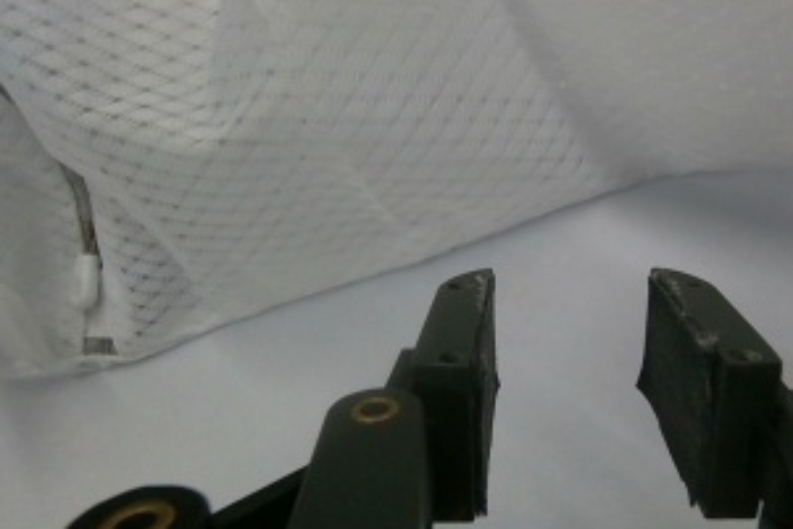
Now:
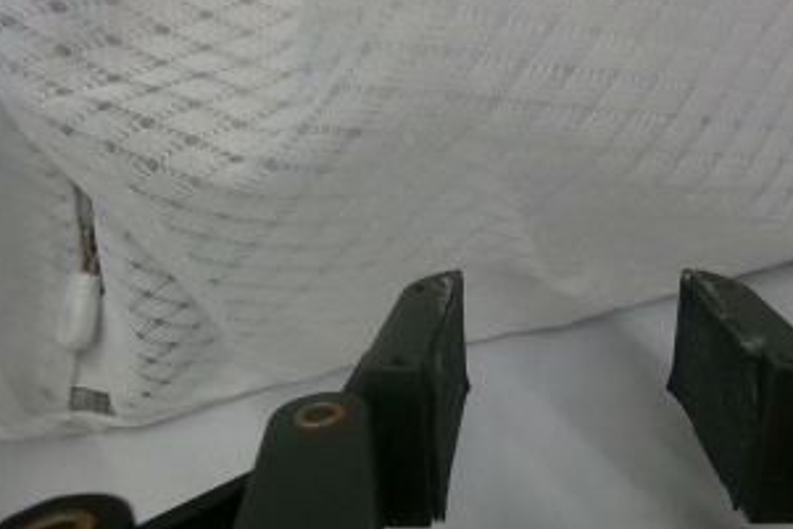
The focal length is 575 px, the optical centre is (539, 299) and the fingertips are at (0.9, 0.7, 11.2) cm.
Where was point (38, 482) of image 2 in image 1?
[65, 416]
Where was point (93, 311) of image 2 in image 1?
[95, 281]
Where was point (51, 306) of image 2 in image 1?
[65, 280]
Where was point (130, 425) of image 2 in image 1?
[128, 360]
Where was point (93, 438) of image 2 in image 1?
[100, 374]
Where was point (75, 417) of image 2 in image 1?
[87, 359]
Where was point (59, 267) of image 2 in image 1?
[67, 252]
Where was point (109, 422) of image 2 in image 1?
[112, 360]
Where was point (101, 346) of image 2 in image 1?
[103, 305]
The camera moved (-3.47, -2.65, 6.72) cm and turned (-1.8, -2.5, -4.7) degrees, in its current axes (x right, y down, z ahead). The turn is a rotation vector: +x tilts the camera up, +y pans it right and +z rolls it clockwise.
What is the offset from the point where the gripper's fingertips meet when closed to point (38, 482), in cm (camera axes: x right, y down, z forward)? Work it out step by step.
In image 1: (65, 416)
Lens distortion: small
Without the rotation = (65, 416) rotated by (1.8, 2.5, 4.7) degrees = (101, 357)
Disparity in y = 357 − 482 = -125 px
Pixels from centre = 357 − 299 = 58 px
Depth = (focal length × move down − pixels from centre × move ahead) / disparity = (575 × (-2.65) − 58 × 6.72) / (-125) = (-1523.75 − 389.76) / (-125) = -1913.51 / (-125) = 15.3 cm
Right of the camera ≈ -13.5 cm
Down from the camera ≈ 4.9 cm
From the fingertips = (right, down, depth) − fingertips = (-13.5, 4.9, 15.3) − (0.9, 0.7, 11.2) = (-14.4, 4.2, 4.1) cm
Between the fingers? no
